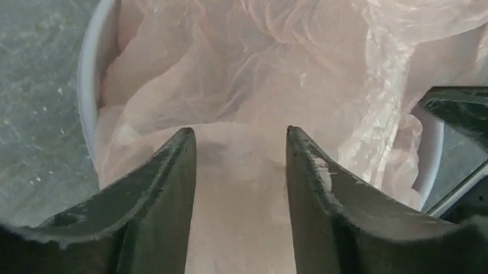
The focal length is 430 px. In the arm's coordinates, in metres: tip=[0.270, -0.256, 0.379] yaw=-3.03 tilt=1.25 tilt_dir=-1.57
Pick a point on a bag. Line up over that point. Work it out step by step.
Bag: pixel (303, 14)
Going straight down, the gripper lands at: (144, 206)
Gap right in the image ~ 0.028 m
Gap up in the image ~ 0.052 m
Image right, in the arm's axes = (cos(yaw), sin(yaw)) = (cos(-3.03), sin(-3.03)) = (-0.994, -0.111)
Image up, in the arm's axes = (-sin(yaw), cos(yaw)) = (0.111, -0.994)
Move = gap right * image right + gap up * image up = 0.028 * (-0.994, -0.111) + 0.052 * (0.111, -0.994) = (-0.022, -0.055) m
New position = tip + move = (0.270, -0.256) + (-0.022, -0.055) = (0.248, -0.311) m
Distance to move = sqrt((-0.022)**2 + (-0.055)**2) = 0.059 m
Lined up already (within 0.02 m)? 0.059 >= 0.02, so no
